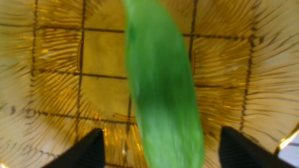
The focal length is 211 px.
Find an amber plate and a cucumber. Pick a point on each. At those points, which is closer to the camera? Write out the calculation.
Amber plate: at (46, 69), depth: about 19.1 cm
Cucumber: at (163, 93), depth: about 16.6 cm
Comparison: 16.6 < 19.1
Closer: cucumber
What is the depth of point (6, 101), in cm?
20.0
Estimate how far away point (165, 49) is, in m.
0.17
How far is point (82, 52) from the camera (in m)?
0.18
